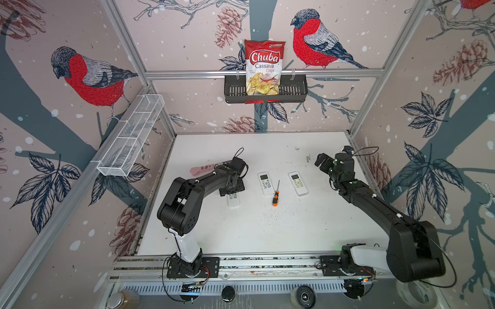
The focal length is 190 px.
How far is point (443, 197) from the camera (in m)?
0.67
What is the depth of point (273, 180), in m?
1.00
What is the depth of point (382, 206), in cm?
51.9
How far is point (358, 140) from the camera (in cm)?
123.4
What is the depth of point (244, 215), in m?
0.89
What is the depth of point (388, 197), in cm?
97.6
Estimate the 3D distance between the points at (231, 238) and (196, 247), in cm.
22.2
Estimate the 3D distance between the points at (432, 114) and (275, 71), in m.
0.63
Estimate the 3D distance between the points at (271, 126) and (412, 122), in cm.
72.0
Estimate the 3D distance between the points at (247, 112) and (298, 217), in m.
0.67
